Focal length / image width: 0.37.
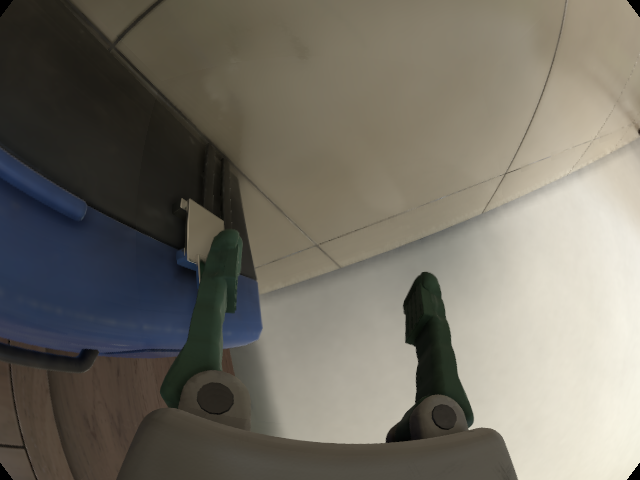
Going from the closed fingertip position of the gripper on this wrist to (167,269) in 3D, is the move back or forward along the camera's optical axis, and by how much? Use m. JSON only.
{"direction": "back", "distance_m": 0.025}

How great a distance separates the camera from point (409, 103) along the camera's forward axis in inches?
8.21

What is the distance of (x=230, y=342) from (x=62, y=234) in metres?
0.128

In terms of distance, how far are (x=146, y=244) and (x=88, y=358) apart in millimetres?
109

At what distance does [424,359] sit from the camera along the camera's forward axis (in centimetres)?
8.4

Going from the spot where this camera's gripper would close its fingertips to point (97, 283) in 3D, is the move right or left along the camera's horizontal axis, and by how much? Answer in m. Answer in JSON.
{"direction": "left", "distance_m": 0.097}

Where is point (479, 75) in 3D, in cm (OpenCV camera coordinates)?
(17.9, -18.5, 17.4)

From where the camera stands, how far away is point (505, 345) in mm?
434

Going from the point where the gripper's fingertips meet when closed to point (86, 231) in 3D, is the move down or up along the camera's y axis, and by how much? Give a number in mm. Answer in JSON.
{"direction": "up", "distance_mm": 23}

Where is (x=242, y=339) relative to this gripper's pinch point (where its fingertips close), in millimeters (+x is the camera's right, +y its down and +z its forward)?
(-63, 55, 24)

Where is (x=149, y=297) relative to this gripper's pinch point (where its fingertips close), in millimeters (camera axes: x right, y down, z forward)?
(-89, 9, -43)

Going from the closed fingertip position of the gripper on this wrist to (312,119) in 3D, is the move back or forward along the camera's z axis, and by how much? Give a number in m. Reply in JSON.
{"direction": "forward", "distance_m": 0.074}

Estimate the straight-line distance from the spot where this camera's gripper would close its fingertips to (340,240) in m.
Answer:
0.354

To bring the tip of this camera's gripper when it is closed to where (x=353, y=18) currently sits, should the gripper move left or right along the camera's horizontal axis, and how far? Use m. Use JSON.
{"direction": "right", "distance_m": 0.020}

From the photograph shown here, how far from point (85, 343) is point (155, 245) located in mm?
73

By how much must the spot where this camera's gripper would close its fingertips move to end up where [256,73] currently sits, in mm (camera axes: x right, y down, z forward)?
(-56, -152, 16)

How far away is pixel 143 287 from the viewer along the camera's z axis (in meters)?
0.090

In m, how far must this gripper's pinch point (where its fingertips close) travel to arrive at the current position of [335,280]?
0.528

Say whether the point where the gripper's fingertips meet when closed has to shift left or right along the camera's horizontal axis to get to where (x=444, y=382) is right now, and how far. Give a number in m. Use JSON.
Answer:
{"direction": "right", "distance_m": 0.039}

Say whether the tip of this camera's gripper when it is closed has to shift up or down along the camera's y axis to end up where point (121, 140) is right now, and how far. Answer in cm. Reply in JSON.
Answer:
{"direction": "up", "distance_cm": 7.7}
